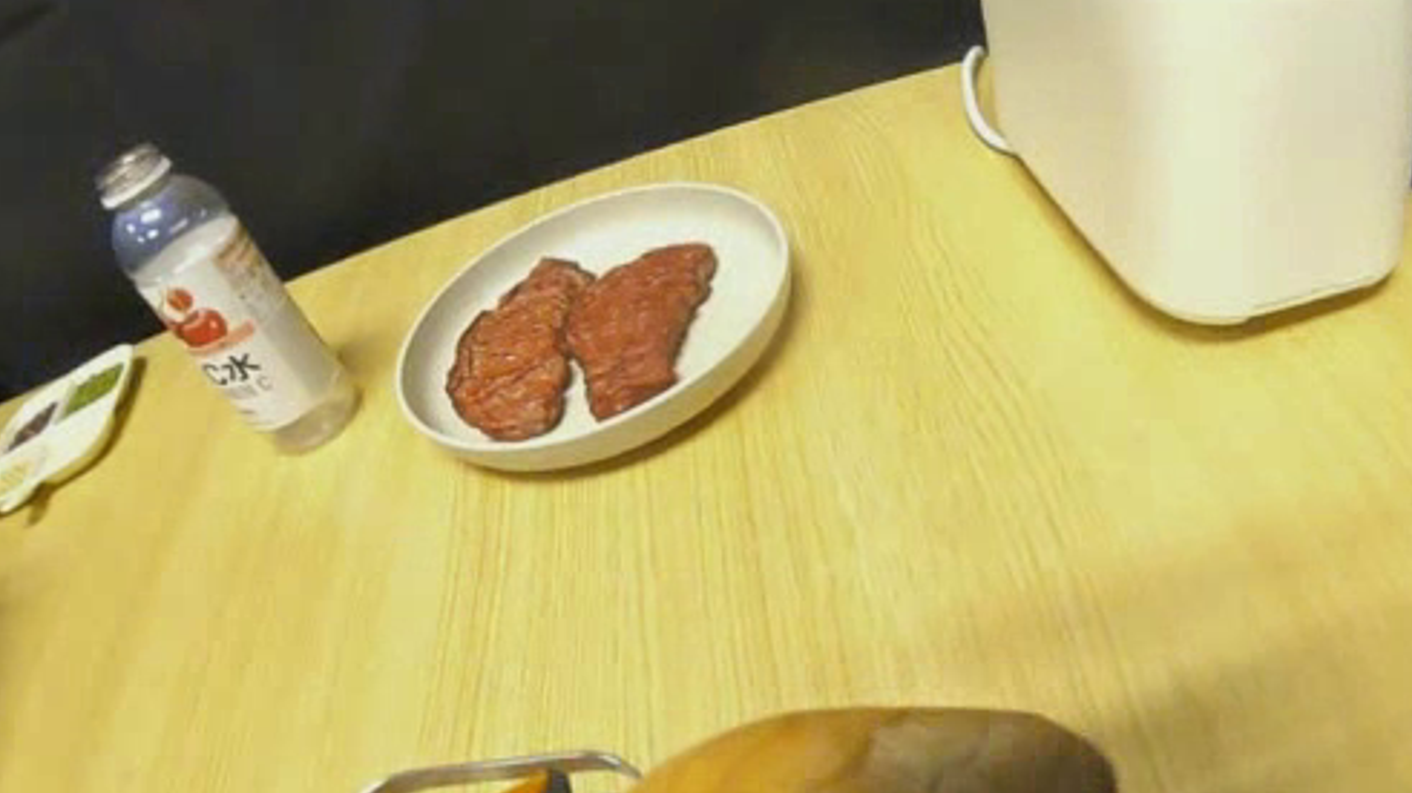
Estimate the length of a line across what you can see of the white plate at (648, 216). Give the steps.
Actual span ≈ 20.5 cm
Edges: (416, 421), (787, 236)
Apparent span = sqrt((787 - 416)^2 + (421 - 236)^2) = 415 px
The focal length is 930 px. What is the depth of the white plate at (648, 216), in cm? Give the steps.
Depth = focal length * actual span / apparent span = 930 * 20.5 / 415 = 45.9 cm
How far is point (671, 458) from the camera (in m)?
0.38
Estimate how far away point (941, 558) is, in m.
0.29
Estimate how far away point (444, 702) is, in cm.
31.6
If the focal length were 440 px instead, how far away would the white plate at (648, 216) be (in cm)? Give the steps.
Depth = focal length * actual span / apparent span = 440 * 20.5 / 415 = 21.7 cm
